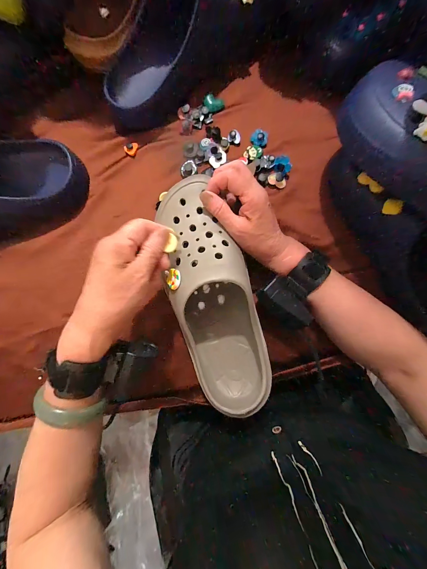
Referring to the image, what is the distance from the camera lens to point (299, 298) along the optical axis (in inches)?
11.62

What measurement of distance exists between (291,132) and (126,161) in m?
0.26

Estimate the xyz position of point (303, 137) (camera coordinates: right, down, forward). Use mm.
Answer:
(139, -227, 361)

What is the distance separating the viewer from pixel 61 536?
0.21 meters

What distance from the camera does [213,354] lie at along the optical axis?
1.009ft

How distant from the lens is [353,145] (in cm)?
28.7

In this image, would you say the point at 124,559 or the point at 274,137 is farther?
the point at 124,559

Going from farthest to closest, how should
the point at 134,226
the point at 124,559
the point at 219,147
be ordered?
1. the point at 124,559
2. the point at 219,147
3. the point at 134,226

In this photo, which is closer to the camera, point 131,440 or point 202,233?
point 202,233

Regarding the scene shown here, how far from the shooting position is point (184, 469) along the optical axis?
0.39 m

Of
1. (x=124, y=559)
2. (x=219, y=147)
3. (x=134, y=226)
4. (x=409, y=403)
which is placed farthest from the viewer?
(x=124, y=559)

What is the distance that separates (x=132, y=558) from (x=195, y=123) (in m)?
1.19

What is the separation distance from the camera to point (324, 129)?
34.4 centimetres

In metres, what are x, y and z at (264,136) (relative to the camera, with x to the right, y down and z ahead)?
(0.074, -0.217, 0.342)

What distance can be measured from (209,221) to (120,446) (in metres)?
0.98

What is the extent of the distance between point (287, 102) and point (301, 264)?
0.27m

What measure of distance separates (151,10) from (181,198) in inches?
9.96

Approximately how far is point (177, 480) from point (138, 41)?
0.68 metres

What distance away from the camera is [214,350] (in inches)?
12.14

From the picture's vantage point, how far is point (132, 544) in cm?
75.7

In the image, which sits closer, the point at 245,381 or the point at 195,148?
the point at 245,381

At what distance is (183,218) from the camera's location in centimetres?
28.6

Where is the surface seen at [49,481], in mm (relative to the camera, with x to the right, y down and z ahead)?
(-153, 184, 218)
